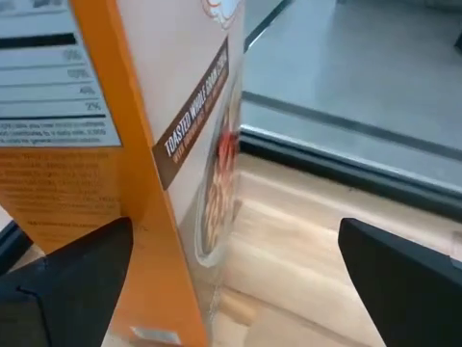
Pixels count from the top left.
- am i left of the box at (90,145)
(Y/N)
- N
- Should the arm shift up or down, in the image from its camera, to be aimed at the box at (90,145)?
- Up from the camera's view.
